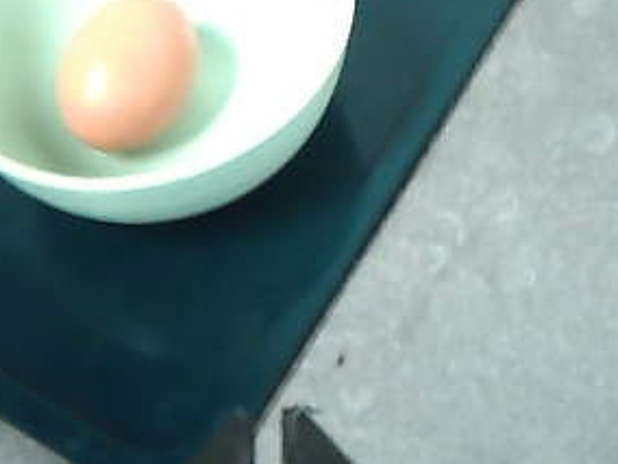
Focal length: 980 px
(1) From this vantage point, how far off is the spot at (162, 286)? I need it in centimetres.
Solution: It's about 31.8 cm away.
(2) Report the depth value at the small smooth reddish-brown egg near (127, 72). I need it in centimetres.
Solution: The depth is 31.6 cm.
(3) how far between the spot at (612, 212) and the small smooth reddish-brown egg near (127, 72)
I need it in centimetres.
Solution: The distance is about 16.3 cm.
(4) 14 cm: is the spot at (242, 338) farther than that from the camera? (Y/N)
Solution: Y
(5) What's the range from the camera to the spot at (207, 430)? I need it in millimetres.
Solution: 292 mm from the camera.
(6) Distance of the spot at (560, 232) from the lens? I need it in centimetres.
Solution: 31.8 cm.
